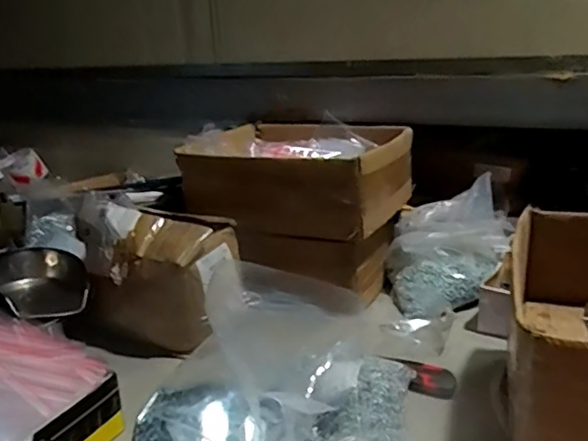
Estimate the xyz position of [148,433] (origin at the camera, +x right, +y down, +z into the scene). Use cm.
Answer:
(-13.6, 19.9, 55.3)

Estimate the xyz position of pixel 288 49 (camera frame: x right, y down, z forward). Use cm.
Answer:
(-1.1, -35.0, 121.0)

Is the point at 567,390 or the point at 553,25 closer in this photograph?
the point at 567,390

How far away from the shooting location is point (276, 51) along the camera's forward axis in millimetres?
1216

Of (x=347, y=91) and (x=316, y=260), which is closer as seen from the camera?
(x=316, y=260)

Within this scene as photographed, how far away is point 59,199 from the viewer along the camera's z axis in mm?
1046

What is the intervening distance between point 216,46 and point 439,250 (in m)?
0.646

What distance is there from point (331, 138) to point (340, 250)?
0.242 metres

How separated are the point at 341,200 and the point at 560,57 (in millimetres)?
382

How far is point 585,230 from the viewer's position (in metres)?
0.676

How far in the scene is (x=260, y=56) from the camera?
1.226 m

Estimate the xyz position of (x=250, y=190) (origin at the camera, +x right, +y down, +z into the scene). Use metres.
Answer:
(-0.064, -0.045, 0.864)

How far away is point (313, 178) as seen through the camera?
2.656 feet

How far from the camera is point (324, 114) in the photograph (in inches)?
41.29

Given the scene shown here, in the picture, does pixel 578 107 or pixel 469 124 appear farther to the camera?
pixel 469 124

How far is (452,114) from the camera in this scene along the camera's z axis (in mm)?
1005

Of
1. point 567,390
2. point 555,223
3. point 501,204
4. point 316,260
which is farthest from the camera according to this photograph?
point 501,204

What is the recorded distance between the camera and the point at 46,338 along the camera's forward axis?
0.640 metres

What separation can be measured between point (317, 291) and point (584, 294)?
362mm

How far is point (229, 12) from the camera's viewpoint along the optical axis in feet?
3.854

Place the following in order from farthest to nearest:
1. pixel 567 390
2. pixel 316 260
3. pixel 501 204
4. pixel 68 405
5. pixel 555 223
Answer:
pixel 501 204 > pixel 316 260 > pixel 555 223 > pixel 68 405 > pixel 567 390

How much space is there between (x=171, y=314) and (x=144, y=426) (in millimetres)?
212

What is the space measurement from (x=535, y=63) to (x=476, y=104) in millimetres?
117
